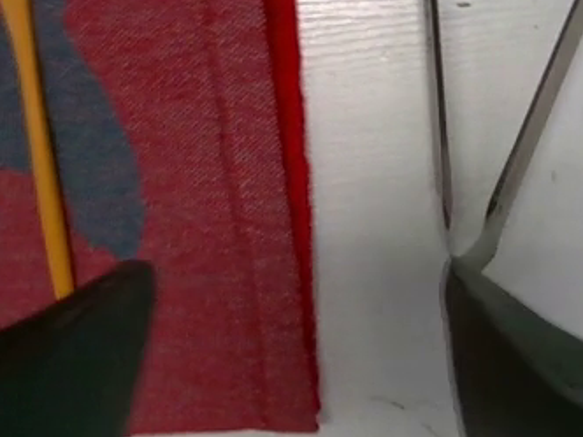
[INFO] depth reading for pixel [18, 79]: 26.3 cm
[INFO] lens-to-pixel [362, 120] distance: 26.0 cm
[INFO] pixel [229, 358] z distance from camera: 28.0 cm
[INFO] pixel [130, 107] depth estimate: 26.1 cm
